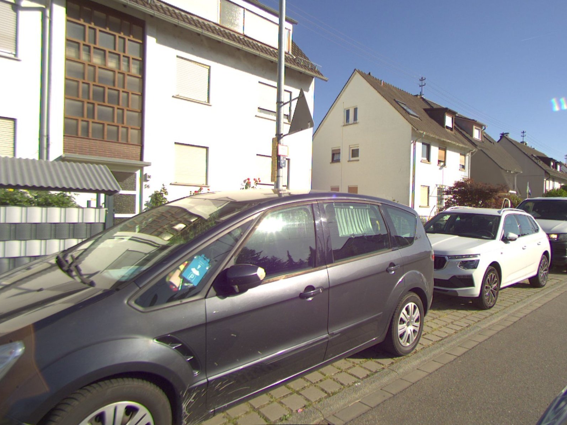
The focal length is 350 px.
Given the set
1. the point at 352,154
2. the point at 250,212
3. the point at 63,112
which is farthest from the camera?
the point at 352,154

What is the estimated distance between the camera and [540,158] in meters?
40.7

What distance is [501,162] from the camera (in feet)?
97.7

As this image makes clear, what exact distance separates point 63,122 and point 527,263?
11312mm

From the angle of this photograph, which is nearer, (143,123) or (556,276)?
(556,276)

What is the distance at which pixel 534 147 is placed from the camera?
47301 mm

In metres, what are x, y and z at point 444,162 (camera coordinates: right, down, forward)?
(10.85, -3.24, 23.23)

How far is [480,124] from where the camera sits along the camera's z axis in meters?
28.5

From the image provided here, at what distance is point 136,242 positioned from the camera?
334 centimetres

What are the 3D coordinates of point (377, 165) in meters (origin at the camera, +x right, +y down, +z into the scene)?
(6.16, -2.98, 22.75)

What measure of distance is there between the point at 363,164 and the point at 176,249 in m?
21.3

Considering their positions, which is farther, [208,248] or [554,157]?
[554,157]

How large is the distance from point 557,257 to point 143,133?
1179 centimetres

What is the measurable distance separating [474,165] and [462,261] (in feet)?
81.4

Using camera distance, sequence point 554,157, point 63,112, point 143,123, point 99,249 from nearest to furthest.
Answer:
point 99,249 → point 63,112 → point 143,123 → point 554,157

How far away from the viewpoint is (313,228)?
2.82 meters

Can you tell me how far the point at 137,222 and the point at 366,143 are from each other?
21988 mm

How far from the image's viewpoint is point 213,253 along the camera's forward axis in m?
4.01

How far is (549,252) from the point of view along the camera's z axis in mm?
7070

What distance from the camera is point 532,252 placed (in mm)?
6328

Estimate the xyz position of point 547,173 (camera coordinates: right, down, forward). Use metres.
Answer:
(30.29, -4.35, 39.14)

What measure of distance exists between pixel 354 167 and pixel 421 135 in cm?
482

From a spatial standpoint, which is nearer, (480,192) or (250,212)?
(250,212)
